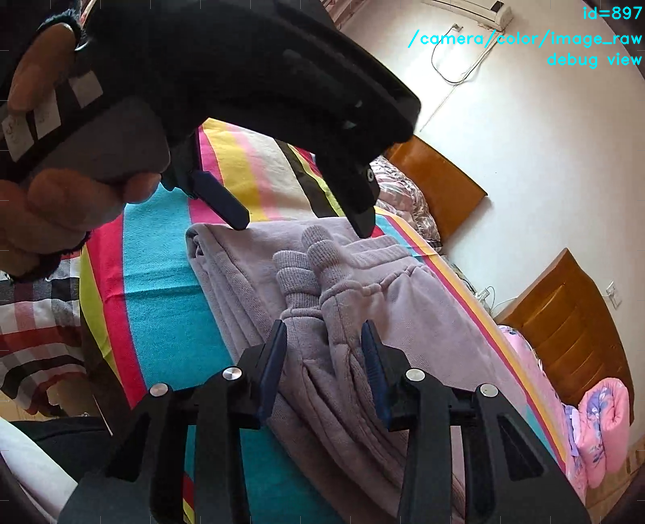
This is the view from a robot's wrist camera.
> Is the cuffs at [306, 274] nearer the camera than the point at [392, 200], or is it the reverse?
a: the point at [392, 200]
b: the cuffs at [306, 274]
b
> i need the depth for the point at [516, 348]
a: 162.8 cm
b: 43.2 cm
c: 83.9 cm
c
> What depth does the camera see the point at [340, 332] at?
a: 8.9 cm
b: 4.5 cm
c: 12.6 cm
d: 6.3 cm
c
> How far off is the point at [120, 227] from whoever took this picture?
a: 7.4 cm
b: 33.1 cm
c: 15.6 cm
c
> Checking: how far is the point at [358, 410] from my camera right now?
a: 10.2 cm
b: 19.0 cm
a
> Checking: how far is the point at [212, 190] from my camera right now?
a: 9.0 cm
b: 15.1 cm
b
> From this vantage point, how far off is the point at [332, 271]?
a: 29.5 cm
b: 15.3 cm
b
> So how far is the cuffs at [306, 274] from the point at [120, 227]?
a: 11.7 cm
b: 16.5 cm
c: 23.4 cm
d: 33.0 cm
b
